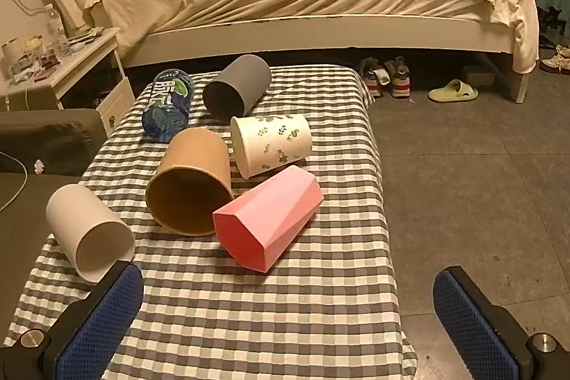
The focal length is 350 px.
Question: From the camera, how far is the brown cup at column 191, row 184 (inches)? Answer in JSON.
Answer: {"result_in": 15.6}

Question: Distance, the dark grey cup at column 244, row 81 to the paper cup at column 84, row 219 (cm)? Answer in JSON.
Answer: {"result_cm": 29.0}

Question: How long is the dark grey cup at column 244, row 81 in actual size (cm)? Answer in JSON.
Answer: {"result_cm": 11.7}

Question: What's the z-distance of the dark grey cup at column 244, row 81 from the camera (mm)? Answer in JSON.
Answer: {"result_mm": 484}

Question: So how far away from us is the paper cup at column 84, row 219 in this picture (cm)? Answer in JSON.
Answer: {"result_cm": 28.9}

